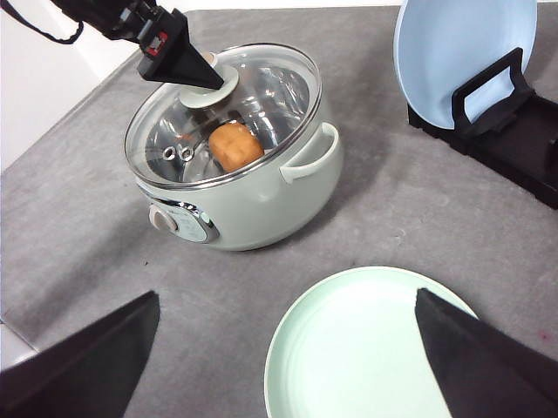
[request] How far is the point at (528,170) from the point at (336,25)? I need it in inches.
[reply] 19.4 in
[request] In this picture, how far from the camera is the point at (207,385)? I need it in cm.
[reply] 40.3 cm
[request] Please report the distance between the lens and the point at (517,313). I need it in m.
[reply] 0.359 m
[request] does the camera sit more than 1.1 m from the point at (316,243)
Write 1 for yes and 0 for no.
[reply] 0
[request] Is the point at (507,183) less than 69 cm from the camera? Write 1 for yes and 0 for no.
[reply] 1
